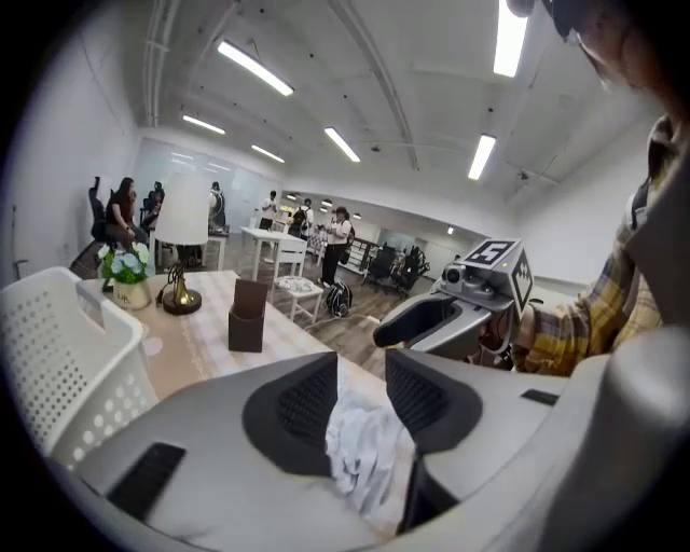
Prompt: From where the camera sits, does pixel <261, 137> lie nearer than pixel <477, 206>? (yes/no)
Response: No

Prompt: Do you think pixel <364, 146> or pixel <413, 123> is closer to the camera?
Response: Pixel <413, 123>

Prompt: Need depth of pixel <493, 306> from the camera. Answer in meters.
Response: 0.13 m

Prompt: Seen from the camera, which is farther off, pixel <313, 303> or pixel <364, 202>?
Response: Pixel <364, 202>

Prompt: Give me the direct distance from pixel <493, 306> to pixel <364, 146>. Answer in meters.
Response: 4.97 m

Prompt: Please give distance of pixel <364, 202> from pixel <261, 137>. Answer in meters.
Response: 4.29 m

